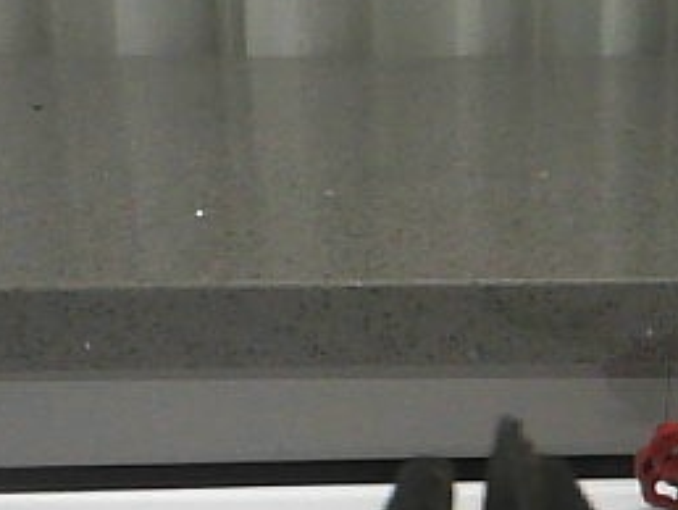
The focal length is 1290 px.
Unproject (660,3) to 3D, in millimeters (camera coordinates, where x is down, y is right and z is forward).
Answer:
(-229, 292, 1150)

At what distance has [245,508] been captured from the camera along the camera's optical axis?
56.8cm

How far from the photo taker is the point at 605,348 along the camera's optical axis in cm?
56.7

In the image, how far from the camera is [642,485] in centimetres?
53.6

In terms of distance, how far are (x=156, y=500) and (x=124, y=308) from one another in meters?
0.085

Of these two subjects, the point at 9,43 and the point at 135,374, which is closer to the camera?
the point at 135,374

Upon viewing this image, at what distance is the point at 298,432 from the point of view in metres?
0.593

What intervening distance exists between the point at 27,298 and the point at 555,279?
22.9 centimetres

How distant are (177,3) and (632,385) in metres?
0.744

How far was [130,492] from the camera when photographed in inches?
23.22

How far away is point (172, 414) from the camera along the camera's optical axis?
594 mm

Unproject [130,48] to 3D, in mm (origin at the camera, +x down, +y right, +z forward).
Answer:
(-185, -185, 1190)

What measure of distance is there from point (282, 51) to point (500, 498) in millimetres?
1083

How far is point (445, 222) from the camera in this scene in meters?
0.650

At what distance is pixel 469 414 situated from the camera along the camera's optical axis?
1.916ft

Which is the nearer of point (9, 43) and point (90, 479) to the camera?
point (90, 479)

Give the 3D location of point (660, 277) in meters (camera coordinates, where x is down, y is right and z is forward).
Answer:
(0.010, 0.142, 0.558)

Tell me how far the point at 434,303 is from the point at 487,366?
39mm

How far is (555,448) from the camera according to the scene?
0.588 meters

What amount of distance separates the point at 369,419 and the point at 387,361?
0.030 m
